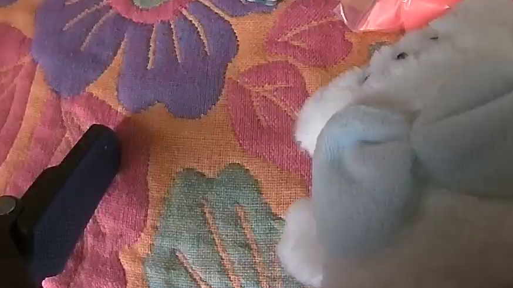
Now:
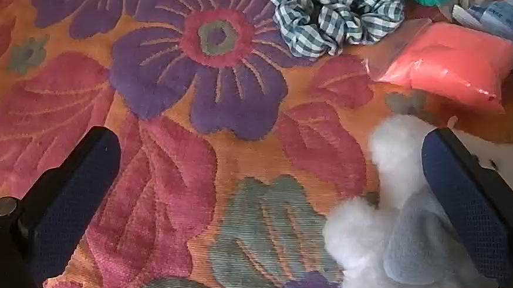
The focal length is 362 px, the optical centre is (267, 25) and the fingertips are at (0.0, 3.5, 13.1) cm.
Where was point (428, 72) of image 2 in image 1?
[423, 10]
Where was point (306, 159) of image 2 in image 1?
[262, 142]
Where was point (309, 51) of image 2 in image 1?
out of view
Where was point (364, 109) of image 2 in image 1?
[339, 69]
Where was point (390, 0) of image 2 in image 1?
out of view
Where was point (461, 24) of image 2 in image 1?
out of view
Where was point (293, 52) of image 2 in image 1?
out of view
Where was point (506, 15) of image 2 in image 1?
out of view
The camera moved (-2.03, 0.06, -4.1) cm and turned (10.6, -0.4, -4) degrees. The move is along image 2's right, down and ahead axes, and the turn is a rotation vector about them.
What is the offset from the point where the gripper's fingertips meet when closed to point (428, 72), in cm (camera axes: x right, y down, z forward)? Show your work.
Match in image 1: (423, 10)
Lens distortion: too large to triangulate
Estimated depth ≈ 15.3 cm
Right of the camera ≈ 7.3 cm
Down from the camera ≈ 2.1 cm
From the fingertips = (right, down, depth) - fingertips = (7.3, 2.1, 15.3) - (0.0, 3.5, 13.1) = (7.3, -1.4, 2.2) cm
Between the fingers? no
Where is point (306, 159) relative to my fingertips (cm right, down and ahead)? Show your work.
Match in image 1: (262, 142)
Lens distortion: small
With the camera's turn undone = (262, 142) rotated by (-10.6, 0.4, 4) degrees = (253, 221)
Shift in y = 221 - 159 = 62 px
Pixels from centre = 221 - 25 = 196 px
Depth = (focal length * move down - pixels from centre * move ahead) / shift = (362 * 0.06 - 196 * (-4.1)) / 62 = (21.72 - (-803.6)) / 62 = 825.32 / 62 = 13.3 cm
Right of the camera ≈ 1.5 cm
Down from the camera ≈ 5.2 cm
From the fingertips = (right, down, depth) - fingertips = (1.5, 5.2, 13.3) - (0.0, 3.5, 13.1) = (1.5, 1.7, 0.2) cm
Between the fingers? maybe
